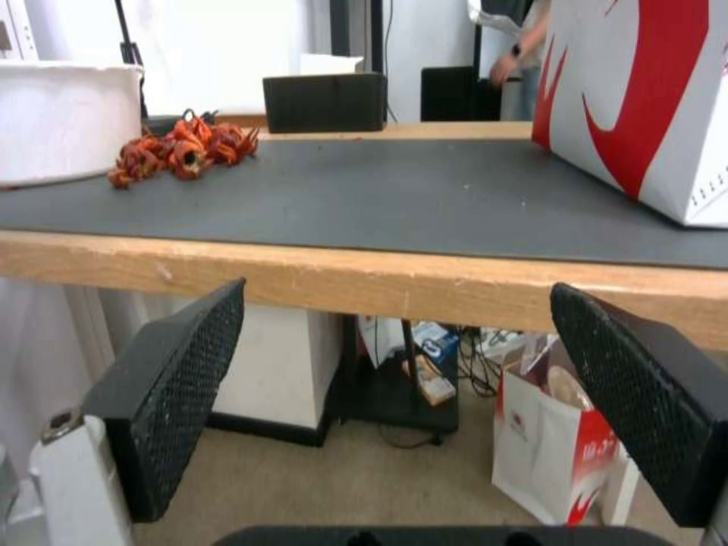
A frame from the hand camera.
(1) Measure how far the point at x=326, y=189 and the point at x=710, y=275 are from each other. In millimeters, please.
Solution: Measured point to point, the point at x=326, y=189 and the point at x=710, y=275 are 274 mm apart.
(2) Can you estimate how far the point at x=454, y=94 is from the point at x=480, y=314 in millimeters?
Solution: The segment joining the point at x=480, y=314 and the point at x=454, y=94 has a length of 2758 mm.
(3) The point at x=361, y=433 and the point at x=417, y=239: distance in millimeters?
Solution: The distance from the point at x=361, y=433 to the point at x=417, y=239 is 1067 mm.
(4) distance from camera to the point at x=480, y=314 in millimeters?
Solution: The estimated depth of the point at x=480, y=314 from the camera is 201 mm.
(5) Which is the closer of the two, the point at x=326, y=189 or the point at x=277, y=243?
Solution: Of the point at x=326, y=189 and the point at x=277, y=243, the one in front from the camera's view is the point at x=277, y=243.
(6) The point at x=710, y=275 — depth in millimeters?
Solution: The picture puts the point at x=710, y=275 at a depth of 188 mm.
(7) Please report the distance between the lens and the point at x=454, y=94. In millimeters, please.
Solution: In this image, the depth of the point at x=454, y=94 is roughly 2695 mm.
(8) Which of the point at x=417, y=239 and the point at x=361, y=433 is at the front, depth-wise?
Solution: In the comparison between the point at x=417, y=239 and the point at x=361, y=433, the closer to the camera is the point at x=417, y=239.
